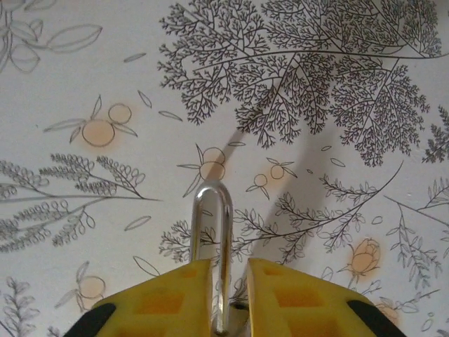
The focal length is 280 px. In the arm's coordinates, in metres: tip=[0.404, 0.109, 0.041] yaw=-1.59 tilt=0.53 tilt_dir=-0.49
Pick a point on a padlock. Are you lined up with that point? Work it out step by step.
Padlock: at (212, 232)
Where the gripper would land: (213, 252)
Gap right in the image ≈ 0.000 m
Gap up in the image ≈ 0.009 m
Image right, in the arm's axes = (cos(yaw), sin(yaw)) = (cos(-1.59), sin(-1.59)) = (-0.019, -1.000)
Image up, in the arm's axes = (-sin(yaw), cos(yaw)) = (1.000, -0.019)
Move = gap right * image right + gap up * image up = 0.000 * (-0.019, -1.000) + 0.009 * (1.000, -0.019) = (0.009, 0.000) m
New position = tip + move = (0.404, 0.109) + (0.009, 0.000) = (0.413, 0.109) m
Distance to move = sqrt(0.009^2 + 0.000^2) = 0.009 m
Lined up (within 0.02 m)? 0.009 < 0.02, so yes
